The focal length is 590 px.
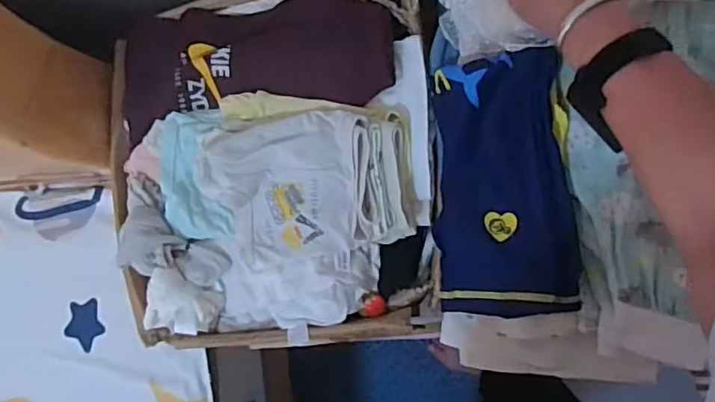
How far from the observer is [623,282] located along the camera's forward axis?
515 mm

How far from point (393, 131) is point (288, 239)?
155 mm

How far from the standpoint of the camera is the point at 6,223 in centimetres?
96.4

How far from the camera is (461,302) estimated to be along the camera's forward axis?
58.0 centimetres

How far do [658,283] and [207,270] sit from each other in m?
0.446

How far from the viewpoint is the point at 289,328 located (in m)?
0.636

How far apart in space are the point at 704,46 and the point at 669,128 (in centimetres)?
16.9

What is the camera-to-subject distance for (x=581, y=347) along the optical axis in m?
0.581

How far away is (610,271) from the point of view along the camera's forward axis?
20.62 inches

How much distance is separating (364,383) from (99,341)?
2.128ft

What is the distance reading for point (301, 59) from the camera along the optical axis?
62.8cm

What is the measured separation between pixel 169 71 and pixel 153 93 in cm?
3.0

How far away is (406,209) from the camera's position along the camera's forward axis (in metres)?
0.596

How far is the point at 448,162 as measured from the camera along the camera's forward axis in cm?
58.4

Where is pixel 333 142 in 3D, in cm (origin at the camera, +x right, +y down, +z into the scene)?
(-2.4, -6.0, 60.0)

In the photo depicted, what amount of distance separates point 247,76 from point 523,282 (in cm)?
35.5

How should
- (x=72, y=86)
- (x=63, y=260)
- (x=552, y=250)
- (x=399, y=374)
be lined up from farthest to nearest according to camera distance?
(x=399, y=374), (x=63, y=260), (x=72, y=86), (x=552, y=250)

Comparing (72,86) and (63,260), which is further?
(63,260)

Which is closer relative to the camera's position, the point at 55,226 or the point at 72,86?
the point at 72,86

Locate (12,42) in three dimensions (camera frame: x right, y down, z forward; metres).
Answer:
(-0.309, -0.141, 0.529)

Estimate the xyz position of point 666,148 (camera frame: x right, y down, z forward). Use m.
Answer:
(0.203, -0.035, 0.390)

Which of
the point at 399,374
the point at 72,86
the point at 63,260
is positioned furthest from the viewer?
the point at 399,374
